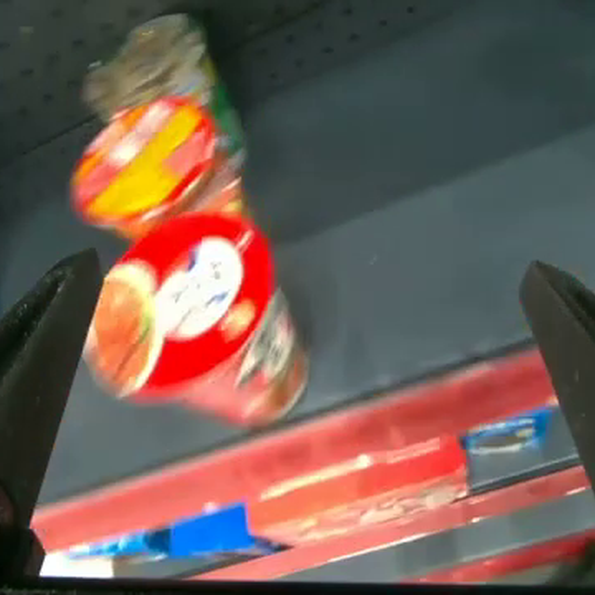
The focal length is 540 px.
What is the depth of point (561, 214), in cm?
32.9
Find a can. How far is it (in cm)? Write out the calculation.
Pixel: (192, 344)
Edges: (187, 403), (228, 217)
Apparent span = sqrt((228 - 187)^2 + (403 - 217)^2) = 190 px
True span: about 9.6 cm
Depth = focal length * true span / apparent span = 540 * 9.6 / 190 = 27.3 cm
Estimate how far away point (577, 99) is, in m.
0.360
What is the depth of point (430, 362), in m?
0.317
